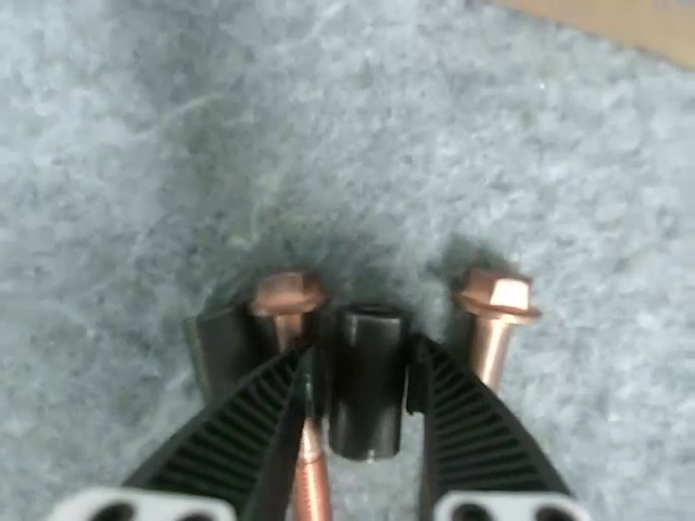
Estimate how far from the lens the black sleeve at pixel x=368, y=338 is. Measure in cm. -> 10.8 cm
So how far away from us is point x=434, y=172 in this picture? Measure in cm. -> 12.2 cm
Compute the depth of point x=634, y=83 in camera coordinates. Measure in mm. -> 113 mm
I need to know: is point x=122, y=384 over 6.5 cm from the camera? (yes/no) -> Yes
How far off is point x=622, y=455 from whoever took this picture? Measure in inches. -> 4.6 in
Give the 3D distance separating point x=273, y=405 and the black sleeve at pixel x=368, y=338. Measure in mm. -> 25 mm
